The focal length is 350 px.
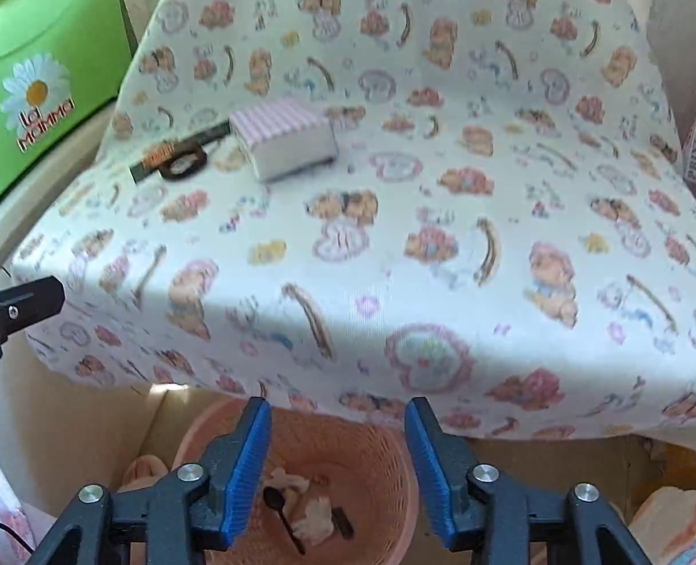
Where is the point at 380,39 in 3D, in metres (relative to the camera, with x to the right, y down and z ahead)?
(0.029, -0.209, 0.247)

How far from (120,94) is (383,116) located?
267 millimetres

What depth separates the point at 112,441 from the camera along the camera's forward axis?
0.423 meters

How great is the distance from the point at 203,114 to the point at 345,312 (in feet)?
0.922

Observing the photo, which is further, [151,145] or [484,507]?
[151,145]

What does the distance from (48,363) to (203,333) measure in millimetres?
285

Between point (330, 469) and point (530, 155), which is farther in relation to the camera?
point (330, 469)

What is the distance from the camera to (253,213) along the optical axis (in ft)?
0.596

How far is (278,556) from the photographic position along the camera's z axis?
1.156ft

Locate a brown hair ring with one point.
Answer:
(184,164)

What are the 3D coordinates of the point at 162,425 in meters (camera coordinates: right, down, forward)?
(-0.330, 0.246, 0.520)

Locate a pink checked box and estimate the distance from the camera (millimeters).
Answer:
(284, 137), 186 millimeters

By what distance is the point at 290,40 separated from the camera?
0.844 feet

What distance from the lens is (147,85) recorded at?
271 mm

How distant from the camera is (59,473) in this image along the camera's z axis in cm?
30.4

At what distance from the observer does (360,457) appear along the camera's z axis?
0.428 metres

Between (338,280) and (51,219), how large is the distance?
278 mm

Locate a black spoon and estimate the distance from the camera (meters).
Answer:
(284, 518), 0.402 meters

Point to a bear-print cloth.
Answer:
[396, 227]

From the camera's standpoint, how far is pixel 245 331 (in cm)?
14.6
